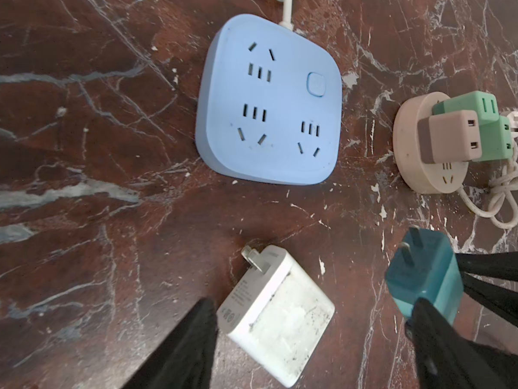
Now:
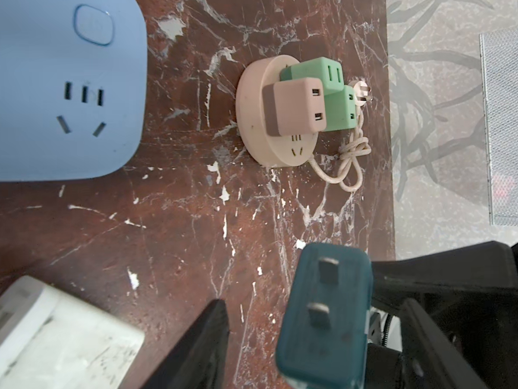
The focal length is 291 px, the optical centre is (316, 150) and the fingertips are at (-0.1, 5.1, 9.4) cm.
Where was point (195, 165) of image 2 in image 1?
[362, 184]
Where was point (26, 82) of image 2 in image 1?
[286, 122]
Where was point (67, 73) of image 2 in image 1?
[303, 115]
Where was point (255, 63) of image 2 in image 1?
[409, 101]
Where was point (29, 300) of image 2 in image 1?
[279, 258]
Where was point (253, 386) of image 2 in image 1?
out of view
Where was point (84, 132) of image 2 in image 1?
[309, 153]
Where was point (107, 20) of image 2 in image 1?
[322, 80]
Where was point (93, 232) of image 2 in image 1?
[302, 225]
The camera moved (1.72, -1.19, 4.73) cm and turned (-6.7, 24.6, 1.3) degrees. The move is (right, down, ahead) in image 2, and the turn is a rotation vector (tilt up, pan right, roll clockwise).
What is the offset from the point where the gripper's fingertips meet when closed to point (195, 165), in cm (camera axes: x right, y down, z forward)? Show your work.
In image 1: (362, 184)
Lens distortion: small
Corrected for the turn = (362, 184) rotated by (6.7, -24.6, -1.3) degrees = (235, 150)
Shift in x = 235 - 195 = 40 px
Pixels from centre = 235 - 316 = -81 px
Depth = (focal length * move right - pixels from centre * move ahead) / shift = (291 * 1.72 - (-81) * 4.73) / 40 = (500.52 - (-383.13)) / 40 = 883.65 / 40 = 22.1 cm
Right of the camera: about -9.3 cm
Down from the camera: about 1.0 cm
From the fingertips = (right, down, depth) - fingertips = (-9.3, 1.0, 22.1) - (-0.1, 5.1, 9.4) = (-9.2, -4.1, 12.7) cm
Between the fingers? no
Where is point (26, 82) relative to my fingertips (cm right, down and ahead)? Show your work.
In image 1: (286, 122)
Lens distortion: small
Corrected for the turn = (286, 122) rotated by (6.7, -24.6, -1.3) degrees = (141, 82)
Shift in x = 141 - 26 = 115 px
Pixels from centre = 141 - 316 = -175 px
Depth = (focal length * move right - pixels from centre * move ahead) / shift = (291 * 1.72 - (-175) * 4.73) / 115 = (500.52 - (-827.75)) / 115 = 1328.27 / 115 = 11.6 cm
Right of the camera: about -11.6 cm
Down from the camera: about -2.5 cm
From the fingertips = (right, down, depth) - fingertips = (-11.6, -2.5, 11.6) - (-0.1, 5.1, 9.4) = (-11.5, -7.6, 2.2) cm
Between the fingers? no
